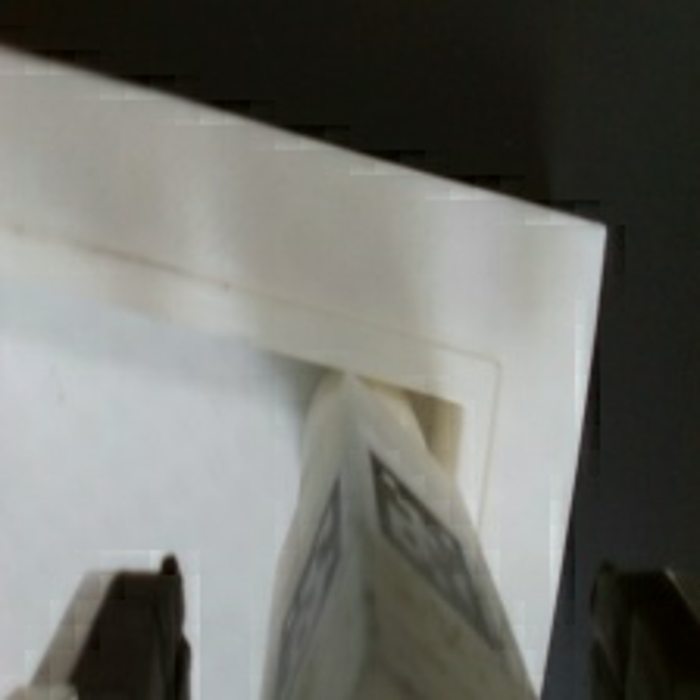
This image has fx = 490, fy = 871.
the point at x=610, y=389 distance from lens	141 millimeters
depth difference (the point at x=29, y=579 farther than the point at x=35, y=98)	41 millimeters
Euclidean distance the point at x=29, y=579 to the point at x=35, y=98	81 millimeters
the point at x=364, y=79 depth value	128 millimeters
camera range to the point at x=10, y=42	122 millimeters
the point at x=401, y=29 depth estimate	127 millimeters
the point at x=29, y=357 depth estimate	129 millimeters
